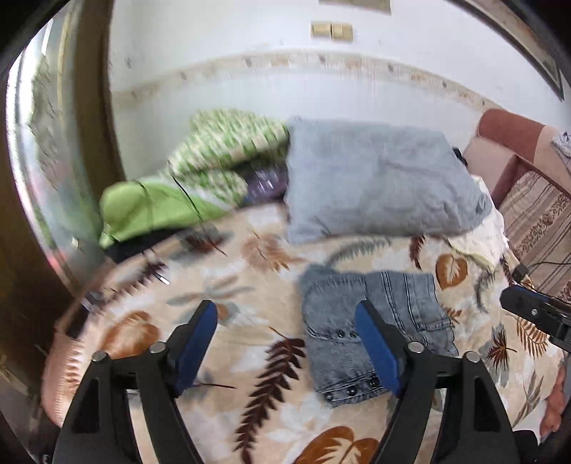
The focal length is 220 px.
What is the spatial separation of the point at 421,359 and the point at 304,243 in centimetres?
49.1

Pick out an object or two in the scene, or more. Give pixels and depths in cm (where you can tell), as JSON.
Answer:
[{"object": "striped sofa", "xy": [535, 214]}, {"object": "grey-blue denim pants", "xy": [337, 309], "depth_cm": 32.2}, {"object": "green patterned blanket", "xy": [221, 157], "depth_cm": 55.8}, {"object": "grey pillow", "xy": [375, 182], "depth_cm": 51.6}, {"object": "leaf-patterned blanket", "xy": [228, 296], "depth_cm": 40.5}]

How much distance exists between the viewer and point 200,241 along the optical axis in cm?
54.6

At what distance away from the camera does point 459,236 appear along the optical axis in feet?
1.689

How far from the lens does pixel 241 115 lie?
0.694 m

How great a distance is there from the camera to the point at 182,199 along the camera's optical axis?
1.648 feet

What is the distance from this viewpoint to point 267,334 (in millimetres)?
336

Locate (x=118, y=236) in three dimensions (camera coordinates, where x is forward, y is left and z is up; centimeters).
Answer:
(47.2, 45.4, 2.6)

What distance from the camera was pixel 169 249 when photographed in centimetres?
48.8

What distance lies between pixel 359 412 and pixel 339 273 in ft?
0.777

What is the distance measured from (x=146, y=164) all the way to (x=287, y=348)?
3.633ft

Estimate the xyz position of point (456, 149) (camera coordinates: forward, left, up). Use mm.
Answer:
(743, -835, 469)

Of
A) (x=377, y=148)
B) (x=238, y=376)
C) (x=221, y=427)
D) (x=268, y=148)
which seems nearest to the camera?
(x=221, y=427)

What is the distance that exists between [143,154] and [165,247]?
760 mm

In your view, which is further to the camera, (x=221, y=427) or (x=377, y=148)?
(x=377, y=148)

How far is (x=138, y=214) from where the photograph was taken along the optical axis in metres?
0.477

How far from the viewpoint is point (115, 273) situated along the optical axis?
408 millimetres

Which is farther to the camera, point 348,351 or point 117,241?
point 117,241
